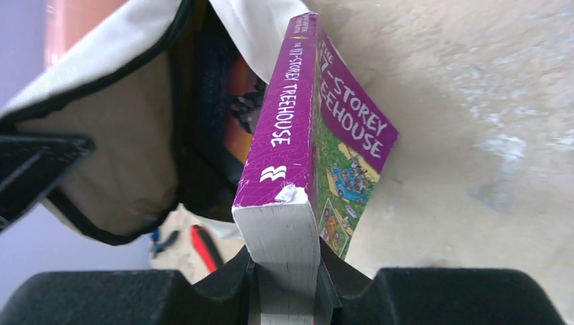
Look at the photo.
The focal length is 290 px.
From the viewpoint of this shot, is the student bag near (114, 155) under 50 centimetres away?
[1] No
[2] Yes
2

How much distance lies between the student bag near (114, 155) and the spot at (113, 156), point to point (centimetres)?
0.2 centimetres.

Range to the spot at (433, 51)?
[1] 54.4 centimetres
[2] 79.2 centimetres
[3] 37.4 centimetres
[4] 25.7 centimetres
4

